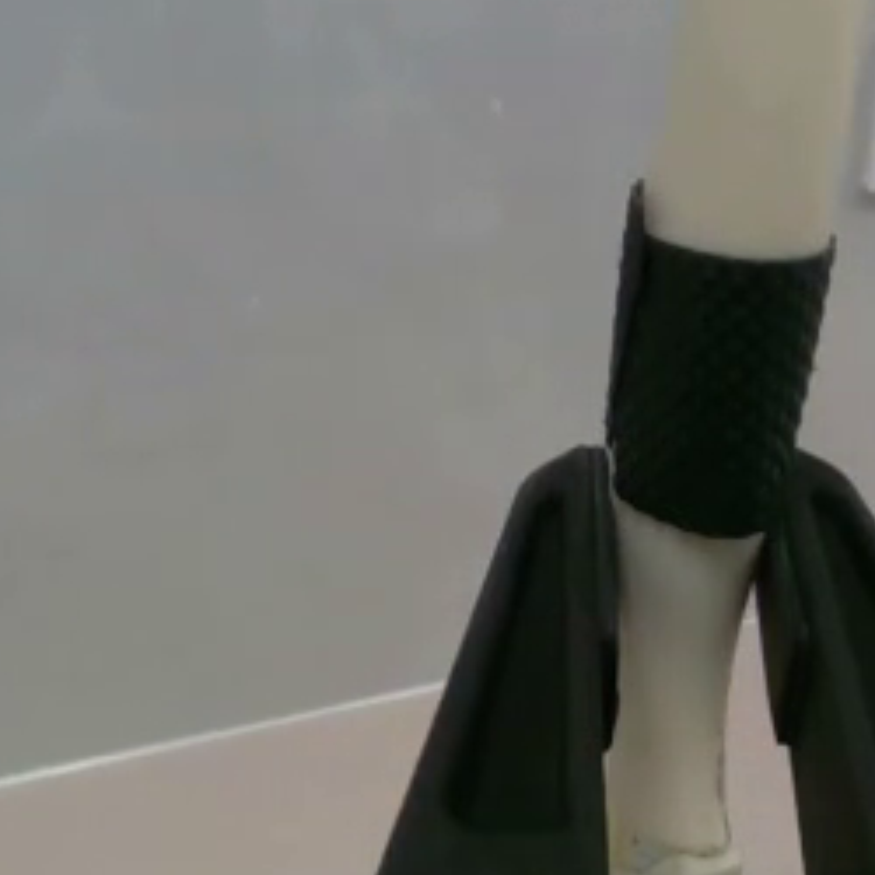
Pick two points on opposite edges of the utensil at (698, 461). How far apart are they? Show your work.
Physical size ≈ 1.6 cm
Edge pixels: (611, 449), (781, 474)
Size in the image = sqrt((781 - 611)^2 + (474 - 449)^2) = 172 px
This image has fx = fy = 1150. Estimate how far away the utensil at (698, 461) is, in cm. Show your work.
Distance from the camera = focal length * physical size / size in the image = 1150 * 1.6 / 172 = 10.7 cm
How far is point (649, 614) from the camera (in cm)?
11.1
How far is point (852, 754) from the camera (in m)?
0.082
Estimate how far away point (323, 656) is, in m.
0.510
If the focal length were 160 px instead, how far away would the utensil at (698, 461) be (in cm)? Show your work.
Distance from the camera = focal length * physical size / size in the image = 160 * 1.6 / 172 = 1.5 cm
